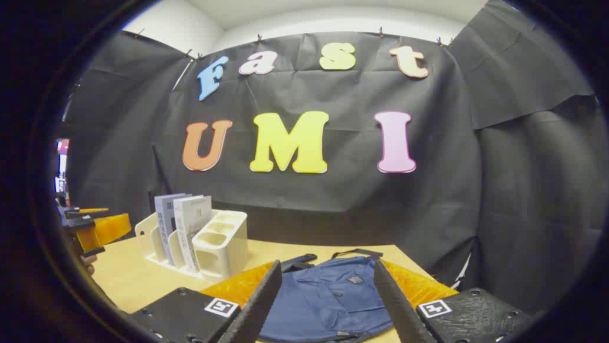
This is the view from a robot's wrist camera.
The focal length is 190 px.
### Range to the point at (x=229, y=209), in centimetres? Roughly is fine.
83 cm

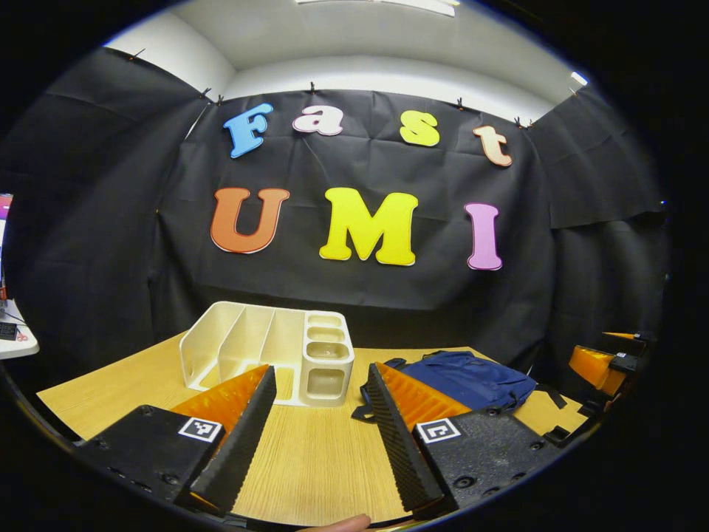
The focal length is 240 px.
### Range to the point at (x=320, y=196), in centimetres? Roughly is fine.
80 cm

